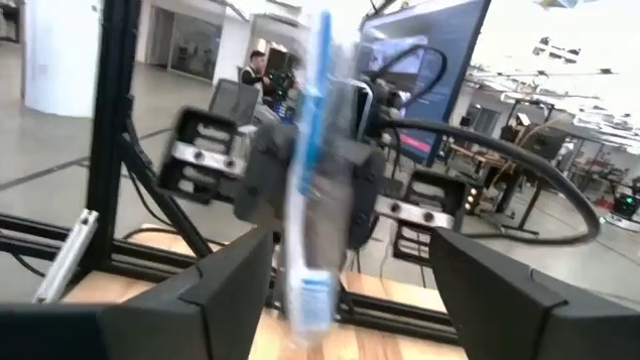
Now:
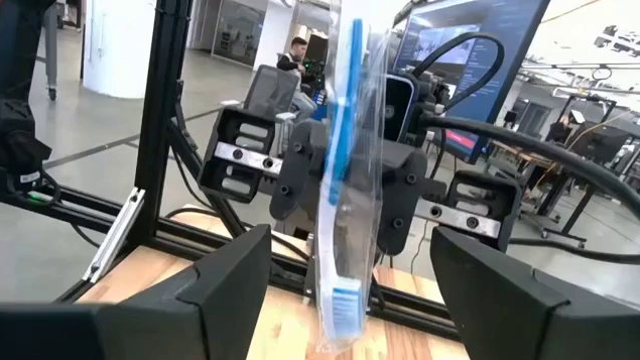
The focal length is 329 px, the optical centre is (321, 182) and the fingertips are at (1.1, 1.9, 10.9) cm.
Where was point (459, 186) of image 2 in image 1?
[415, 184]
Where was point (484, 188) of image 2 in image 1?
[438, 185]
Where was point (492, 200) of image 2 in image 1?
[445, 196]
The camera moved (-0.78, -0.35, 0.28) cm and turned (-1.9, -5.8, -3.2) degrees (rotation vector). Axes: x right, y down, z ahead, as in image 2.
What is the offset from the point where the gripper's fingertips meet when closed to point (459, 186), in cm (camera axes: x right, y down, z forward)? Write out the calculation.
In image 1: (415, 184)
Lens distortion: small
Without the rotation = (415, 184) rotated by (1.9, 5.8, 3.2) degrees = (452, 179)
Shift in x = 452 - 459 = -7 px, too small to triangulate
Depth ≈ 19.4 cm
Right of the camera = (x - centre x) × depth / focal length = (459 - 321) × 19.4 / 329 = 8.1 cm
Down from the camera = (y - centre y) × depth / focal length = (186 - 182) × 19.4 / 329 = 0.2 cm
From the fingertips = (right, down, depth) - fingertips = (8.1, 0.2, 19.4) - (1.1, 1.9, 10.9) = (7.0, -1.7, 8.5) cm
Between the fingers? no
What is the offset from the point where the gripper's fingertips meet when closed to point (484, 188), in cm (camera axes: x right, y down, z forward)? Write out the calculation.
In image 1: (438, 185)
Lens distortion: small
Without the rotation = (438, 185) rotated by (1.9, 5.8, 3.2) degrees = (477, 182)
Shift in x = 477 - 484 = -7 px, too small to triangulate
Depth ≈ 19.2 cm
Right of the camera = (x - centre x) × depth / focal length = (484 - 321) × 19.2 / 329 = 9.5 cm
Down from the camera = (y - centre y) × depth / focal length = (188 - 182) × 19.2 / 329 = 0.4 cm
From the fingertips = (right, down, depth) - fingertips = (9.5, 0.4, 19.2) - (1.1, 1.9, 10.9) = (8.4, -1.5, 8.3) cm
Between the fingers? no
